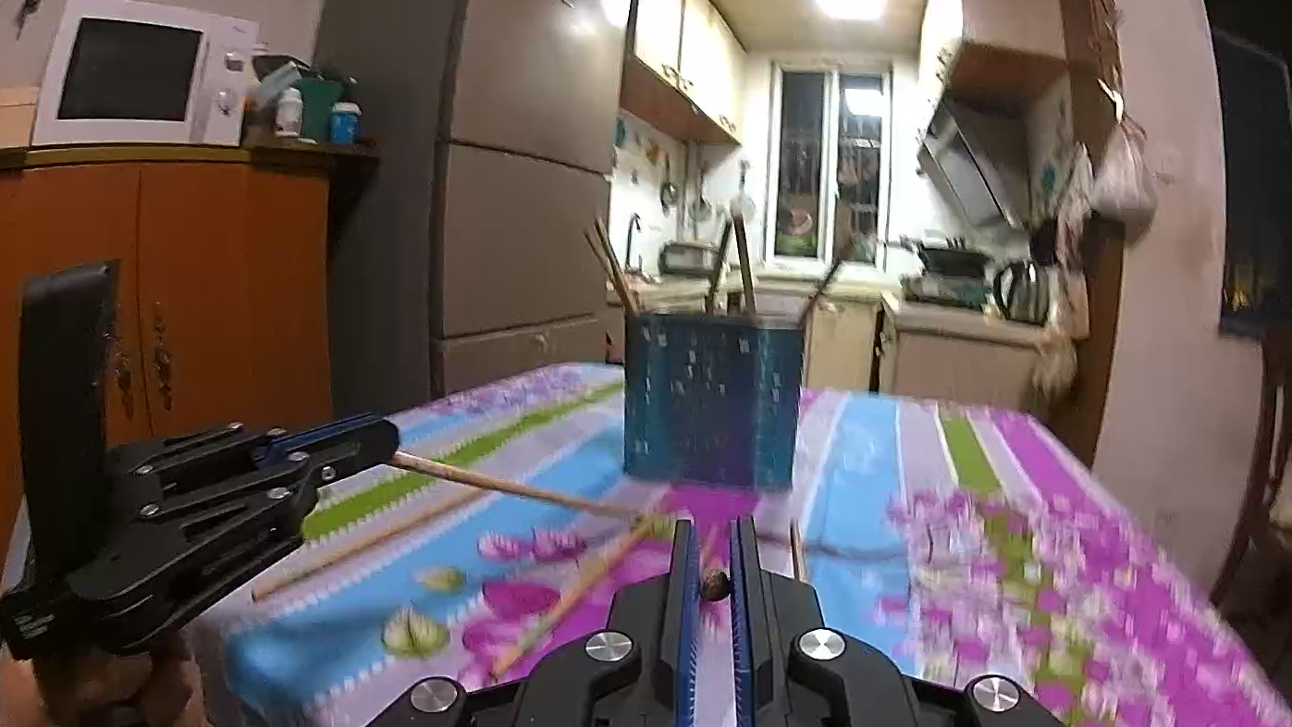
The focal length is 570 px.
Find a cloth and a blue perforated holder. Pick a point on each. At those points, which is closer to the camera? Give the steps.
Cloth: at (977, 540), depth ~ 37.1 cm
Blue perforated holder: at (709, 382), depth ~ 45.2 cm
Comparison: 37.1 < 45.2
Closer to the camera: cloth
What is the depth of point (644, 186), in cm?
304.1
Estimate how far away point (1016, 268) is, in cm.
162.2
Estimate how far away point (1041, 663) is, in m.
0.232
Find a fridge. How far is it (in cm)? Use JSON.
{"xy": [478, 31], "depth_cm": 83.5}
